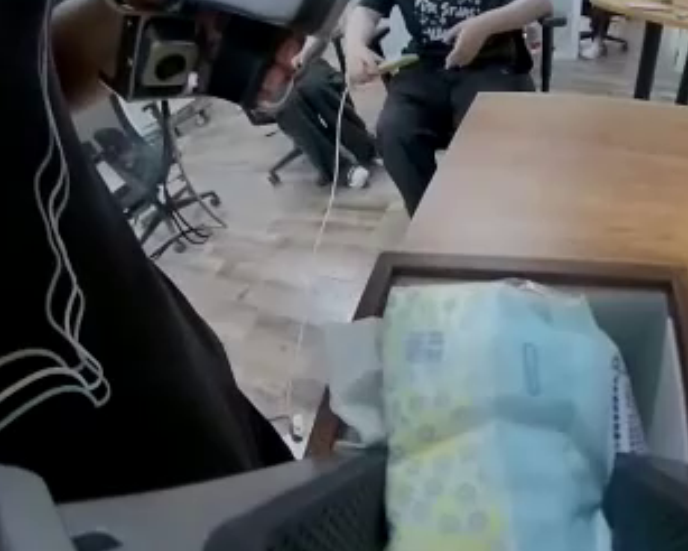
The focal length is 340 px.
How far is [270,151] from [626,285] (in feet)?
8.58

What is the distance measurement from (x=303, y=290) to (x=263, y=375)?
37.8 cm

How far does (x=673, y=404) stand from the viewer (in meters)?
0.08

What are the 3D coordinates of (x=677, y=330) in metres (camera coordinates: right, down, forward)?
(0.119, 0.021, 0.082)

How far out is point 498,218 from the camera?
27.6 centimetres

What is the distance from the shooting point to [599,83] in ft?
5.81

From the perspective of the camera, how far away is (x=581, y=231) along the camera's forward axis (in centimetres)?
22.8

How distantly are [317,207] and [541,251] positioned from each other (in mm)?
1646

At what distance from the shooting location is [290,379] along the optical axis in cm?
125.9

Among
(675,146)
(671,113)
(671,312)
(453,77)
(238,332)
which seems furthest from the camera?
(238,332)

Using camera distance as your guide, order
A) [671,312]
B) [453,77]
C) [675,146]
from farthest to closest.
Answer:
[453,77] → [675,146] → [671,312]

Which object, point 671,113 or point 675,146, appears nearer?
point 675,146

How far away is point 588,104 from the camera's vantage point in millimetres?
344

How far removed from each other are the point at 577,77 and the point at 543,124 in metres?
2.48

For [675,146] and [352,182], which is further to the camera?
[352,182]

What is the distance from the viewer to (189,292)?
1844mm

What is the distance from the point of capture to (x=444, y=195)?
1.059 feet

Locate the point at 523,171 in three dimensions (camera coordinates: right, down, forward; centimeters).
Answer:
(17.3, -11.1, 30.3)

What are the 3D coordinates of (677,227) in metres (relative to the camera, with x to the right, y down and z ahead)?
(0.268, -0.046, 0.186)

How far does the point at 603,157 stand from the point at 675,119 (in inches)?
6.07

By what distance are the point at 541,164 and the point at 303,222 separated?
60.58 inches

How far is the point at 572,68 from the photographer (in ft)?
6.62

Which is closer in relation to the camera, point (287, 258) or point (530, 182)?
point (530, 182)
